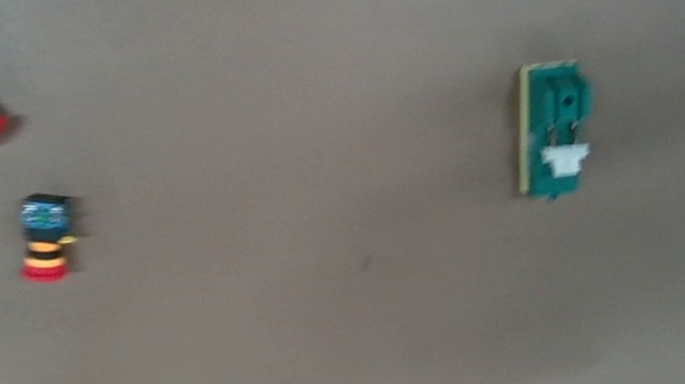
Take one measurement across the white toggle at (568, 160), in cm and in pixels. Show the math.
True size ≈ 3.4 cm
Opposite edges: (544, 163), (583, 159)
Size in pixels = √((583 - 544)² + (163 - 159)²) = 39 px
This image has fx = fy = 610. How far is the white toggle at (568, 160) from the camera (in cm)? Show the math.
Depth = focal length · true size / size in pixels = 610 · 3.4 / 39 = 53.2 cm
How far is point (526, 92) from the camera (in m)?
0.55
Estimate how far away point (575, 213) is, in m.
0.61
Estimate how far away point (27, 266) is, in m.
0.54
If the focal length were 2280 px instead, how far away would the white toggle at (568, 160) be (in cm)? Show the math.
Depth = focal length · true size / size in pixels = 2280 · 3.4 / 39 = 198.8 cm
